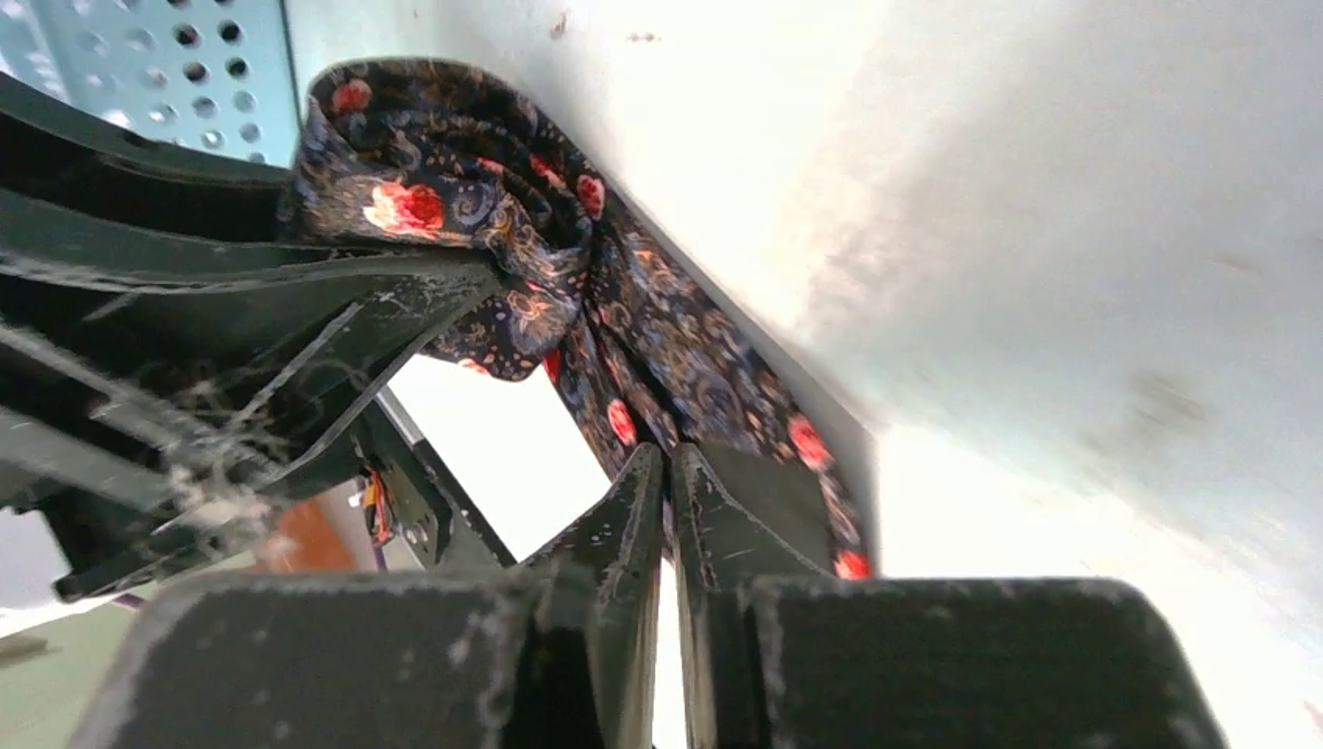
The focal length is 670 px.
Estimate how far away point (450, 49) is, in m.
0.205
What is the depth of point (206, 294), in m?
0.148
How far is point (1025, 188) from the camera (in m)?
0.105
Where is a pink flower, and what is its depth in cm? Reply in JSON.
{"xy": [401, 211], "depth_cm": 16.1}
